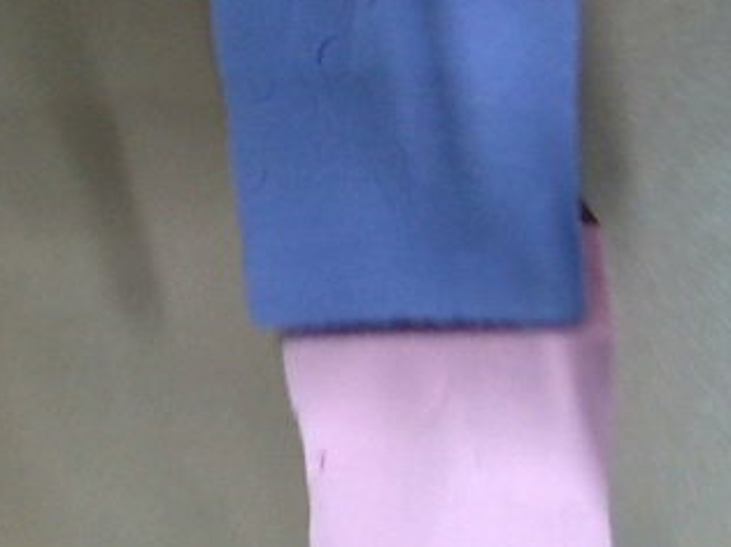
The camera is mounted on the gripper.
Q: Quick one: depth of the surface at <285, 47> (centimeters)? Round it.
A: 14 cm.
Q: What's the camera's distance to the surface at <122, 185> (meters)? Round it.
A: 0.22 m.
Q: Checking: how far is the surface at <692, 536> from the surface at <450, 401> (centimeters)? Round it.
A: 11 cm.
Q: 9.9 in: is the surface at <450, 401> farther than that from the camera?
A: No.
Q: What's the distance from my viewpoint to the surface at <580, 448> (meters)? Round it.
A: 0.15 m.
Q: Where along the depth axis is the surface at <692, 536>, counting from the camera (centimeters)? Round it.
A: 22 cm.
